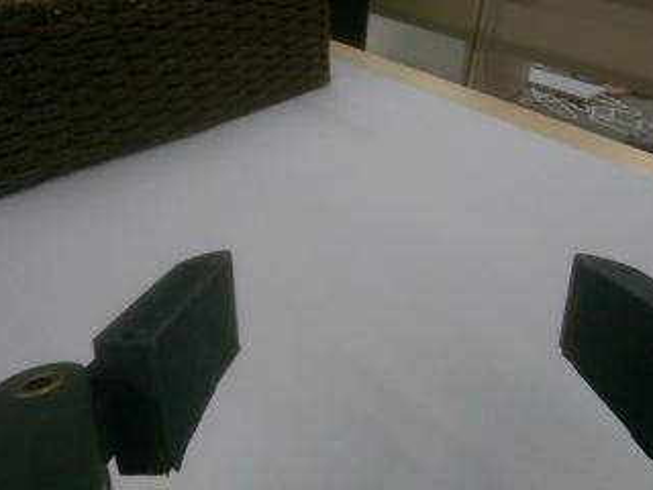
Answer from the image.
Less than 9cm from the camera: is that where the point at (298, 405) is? no
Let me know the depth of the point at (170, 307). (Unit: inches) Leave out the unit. 3.0
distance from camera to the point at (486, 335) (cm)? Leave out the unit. 24.6
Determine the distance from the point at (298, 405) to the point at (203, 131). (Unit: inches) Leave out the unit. 11.5
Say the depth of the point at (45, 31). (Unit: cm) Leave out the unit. 31.3
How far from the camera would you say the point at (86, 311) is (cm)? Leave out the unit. 26.0
